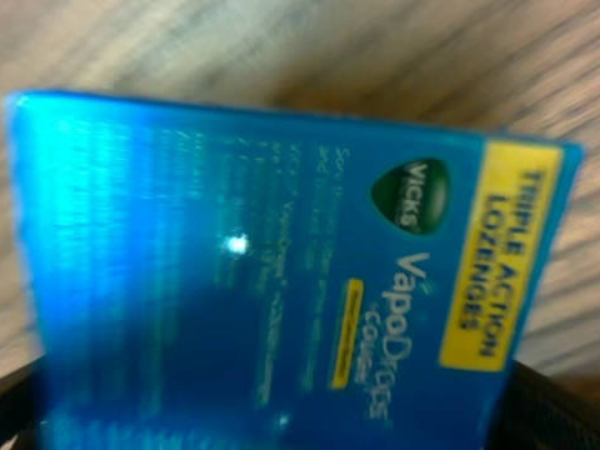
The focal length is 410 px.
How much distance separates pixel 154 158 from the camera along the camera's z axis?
0.190 feet

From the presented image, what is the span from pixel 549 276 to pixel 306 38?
7.5cm

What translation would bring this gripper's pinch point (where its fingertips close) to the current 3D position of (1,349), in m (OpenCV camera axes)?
(-0.070, -0.002, 0.004)

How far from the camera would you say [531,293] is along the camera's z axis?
0.064m

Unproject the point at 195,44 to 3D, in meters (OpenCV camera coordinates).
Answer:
(-0.021, -0.036, 0.080)

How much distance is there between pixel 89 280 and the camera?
0.063 metres

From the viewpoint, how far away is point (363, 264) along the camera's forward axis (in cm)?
6.2

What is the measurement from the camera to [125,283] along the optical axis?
0.063 metres

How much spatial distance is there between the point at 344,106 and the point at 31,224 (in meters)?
0.061

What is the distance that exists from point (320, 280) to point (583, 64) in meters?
0.069

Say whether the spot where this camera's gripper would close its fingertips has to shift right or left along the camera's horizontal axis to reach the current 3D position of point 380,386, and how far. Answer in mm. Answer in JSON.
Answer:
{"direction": "right", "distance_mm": 20}

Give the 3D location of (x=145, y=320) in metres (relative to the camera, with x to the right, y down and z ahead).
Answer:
(-0.025, 0.016, 0.064)

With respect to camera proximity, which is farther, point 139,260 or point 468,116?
point 468,116

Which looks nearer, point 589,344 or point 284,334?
point 284,334

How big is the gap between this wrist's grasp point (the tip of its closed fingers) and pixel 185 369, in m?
0.032

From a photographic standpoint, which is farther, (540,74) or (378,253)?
(540,74)

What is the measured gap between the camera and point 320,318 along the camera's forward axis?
64mm

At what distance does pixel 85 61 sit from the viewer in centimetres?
8.0

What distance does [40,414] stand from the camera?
69mm

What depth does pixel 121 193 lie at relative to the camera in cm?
5.9

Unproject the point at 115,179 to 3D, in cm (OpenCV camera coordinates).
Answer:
(-2.8, -0.7, 5.9)

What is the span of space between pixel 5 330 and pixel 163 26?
3.29 inches

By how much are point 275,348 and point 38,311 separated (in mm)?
40

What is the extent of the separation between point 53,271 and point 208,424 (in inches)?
1.45
